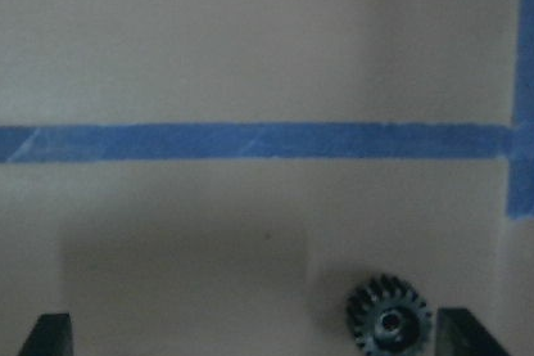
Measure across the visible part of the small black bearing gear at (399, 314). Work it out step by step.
True size ≈ 2.2 cm
Edges: (355, 337), (425, 302)
Apparent size = √((425 − 355)² + (337 − 302)²) = 78 px
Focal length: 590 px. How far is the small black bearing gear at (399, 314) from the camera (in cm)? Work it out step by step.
Distance from the camera = focal length × true size / apparent size = 590 × 2.2 / 78 = 16.6 cm
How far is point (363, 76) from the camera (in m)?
0.16
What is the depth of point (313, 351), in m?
0.17
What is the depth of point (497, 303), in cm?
17.0
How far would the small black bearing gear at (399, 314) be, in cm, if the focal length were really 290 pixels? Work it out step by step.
Distance from the camera = focal length × true size / apparent size = 290 × 2.2 / 78 = 8.2 cm
